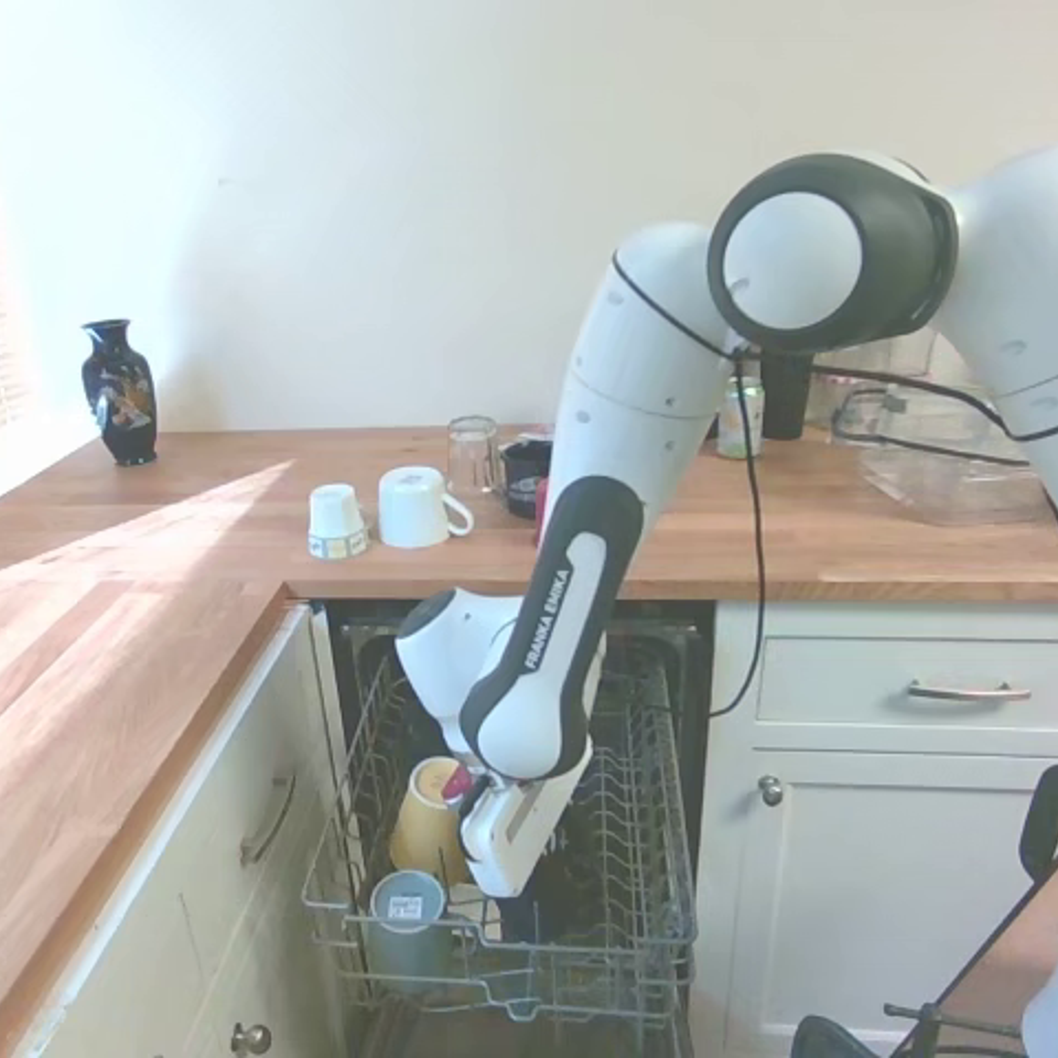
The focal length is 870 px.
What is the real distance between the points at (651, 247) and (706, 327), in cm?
6.3
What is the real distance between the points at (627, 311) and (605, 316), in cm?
2.0
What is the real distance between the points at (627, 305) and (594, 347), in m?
0.038
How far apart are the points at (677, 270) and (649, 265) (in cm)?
1.9
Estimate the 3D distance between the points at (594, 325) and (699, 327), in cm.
7.4
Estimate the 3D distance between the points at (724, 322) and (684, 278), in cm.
4.1
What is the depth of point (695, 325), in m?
0.564
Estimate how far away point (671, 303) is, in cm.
56.1
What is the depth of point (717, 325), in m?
0.567
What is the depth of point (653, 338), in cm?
57.1
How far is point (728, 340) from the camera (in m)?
0.575
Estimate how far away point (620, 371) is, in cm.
58.7
